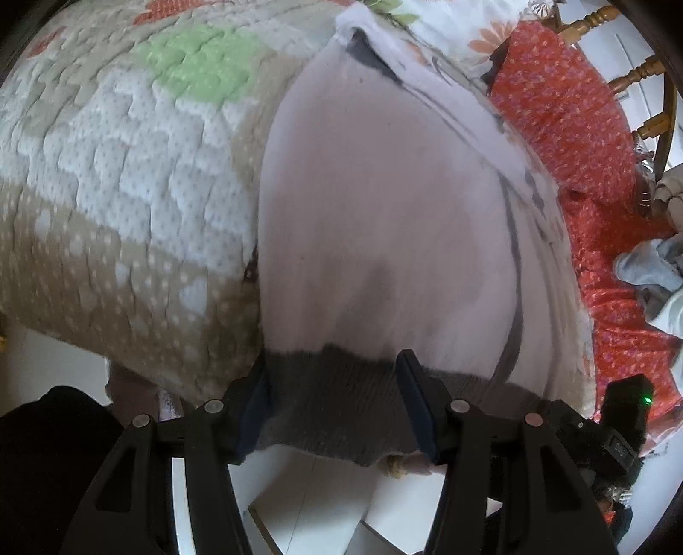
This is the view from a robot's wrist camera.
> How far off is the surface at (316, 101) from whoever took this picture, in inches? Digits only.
4.8
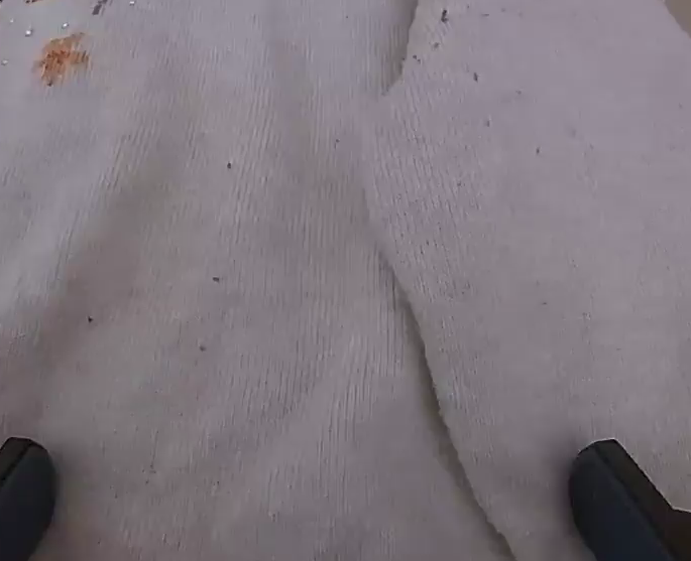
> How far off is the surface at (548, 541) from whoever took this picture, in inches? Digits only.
3.9
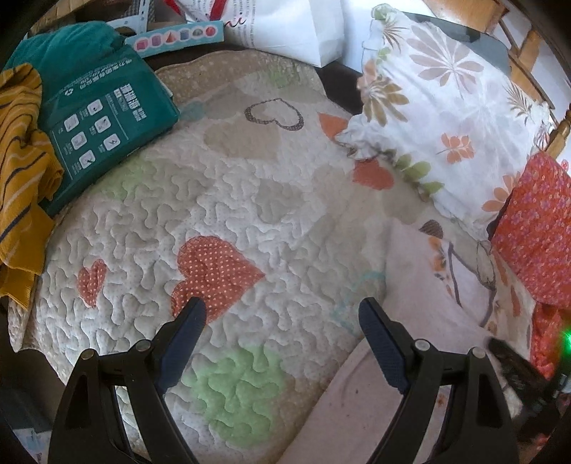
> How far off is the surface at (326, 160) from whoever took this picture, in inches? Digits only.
13.0
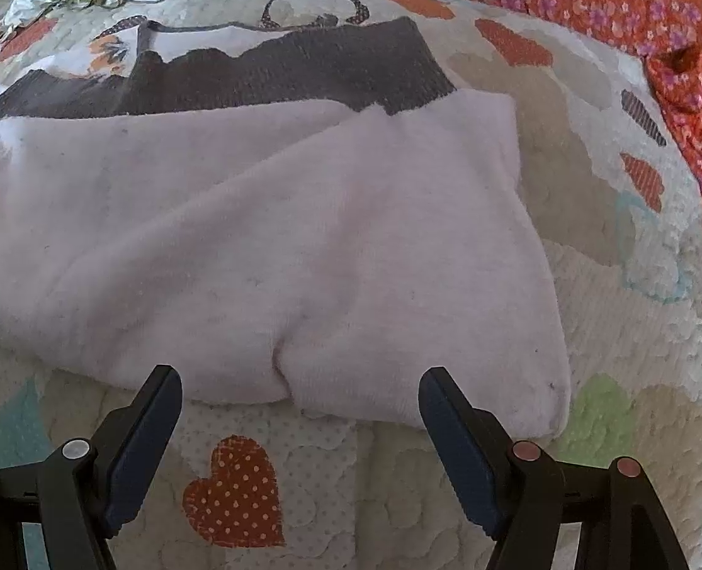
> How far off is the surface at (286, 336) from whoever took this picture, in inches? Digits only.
5.3
